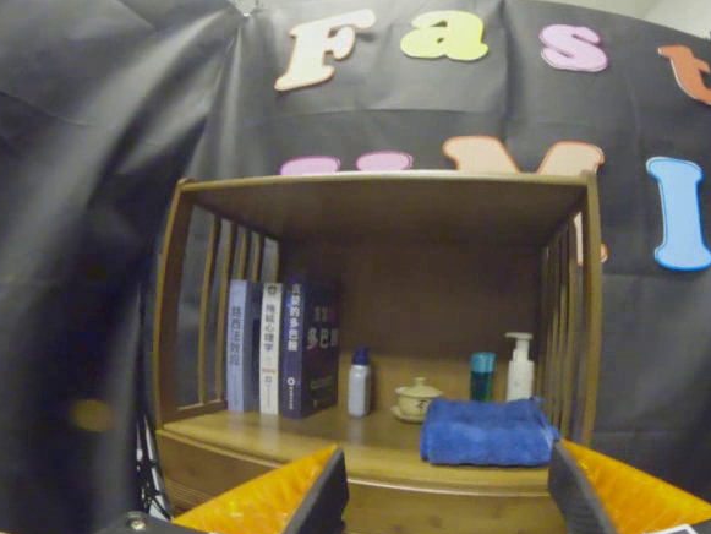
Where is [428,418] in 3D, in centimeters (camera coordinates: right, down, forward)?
(8.9, 22.5, 48.1)

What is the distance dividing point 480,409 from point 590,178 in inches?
14.77

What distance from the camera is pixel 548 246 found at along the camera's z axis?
24.65 inches

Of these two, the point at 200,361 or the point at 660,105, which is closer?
the point at 200,361

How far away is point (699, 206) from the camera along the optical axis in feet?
2.129

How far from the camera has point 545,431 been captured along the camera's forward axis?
392mm

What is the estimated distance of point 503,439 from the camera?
397 millimetres

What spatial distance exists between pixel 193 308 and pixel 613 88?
1188mm

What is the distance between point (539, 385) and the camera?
58.8 cm

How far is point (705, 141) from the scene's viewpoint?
2.173 feet

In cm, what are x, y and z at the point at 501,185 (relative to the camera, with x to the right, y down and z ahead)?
(16.5, -11.2, 43.7)

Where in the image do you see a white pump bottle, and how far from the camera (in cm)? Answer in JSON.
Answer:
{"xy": [520, 366], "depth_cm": 60.0}

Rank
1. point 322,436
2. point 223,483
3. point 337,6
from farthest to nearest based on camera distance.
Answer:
point 337,6
point 322,436
point 223,483

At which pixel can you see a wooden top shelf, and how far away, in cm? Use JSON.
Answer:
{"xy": [390, 197], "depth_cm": 53.2}

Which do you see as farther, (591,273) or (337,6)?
(337,6)

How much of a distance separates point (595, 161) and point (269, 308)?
29.31 inches

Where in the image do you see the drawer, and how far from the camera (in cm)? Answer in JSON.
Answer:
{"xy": [452, 522], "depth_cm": 33.9}

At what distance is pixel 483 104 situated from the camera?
0.814 meters

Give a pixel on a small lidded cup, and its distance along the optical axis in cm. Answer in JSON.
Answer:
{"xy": [416, 399], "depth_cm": 61.4}

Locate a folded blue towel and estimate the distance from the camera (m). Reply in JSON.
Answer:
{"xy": [488, 432], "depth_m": 0.412}

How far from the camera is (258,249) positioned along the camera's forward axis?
76.7 centimetres

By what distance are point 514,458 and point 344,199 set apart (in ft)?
1.437

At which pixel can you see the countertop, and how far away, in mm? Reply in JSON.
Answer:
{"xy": [378, 442], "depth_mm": 512}
